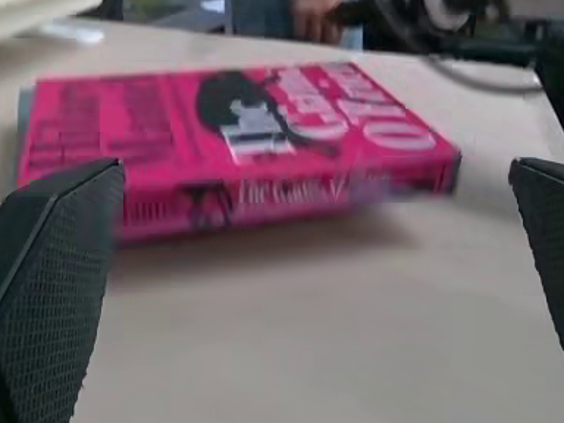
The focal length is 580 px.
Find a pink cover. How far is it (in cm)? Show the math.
Position in the image: (221, 147)
Edges: (21, 164), (443, 138)
Apparent size = √((443 − 21)² + (164 − 138)²) = 423 px
Actual size ≈ 22.6 cm
Distance from the camera = focal length × actual size ÷ apparent size = 580 × 22.6 ÷ 423 = 31.0 cm
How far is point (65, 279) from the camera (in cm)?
7.5
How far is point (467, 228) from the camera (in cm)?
36.2
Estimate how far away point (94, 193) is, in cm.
8.9
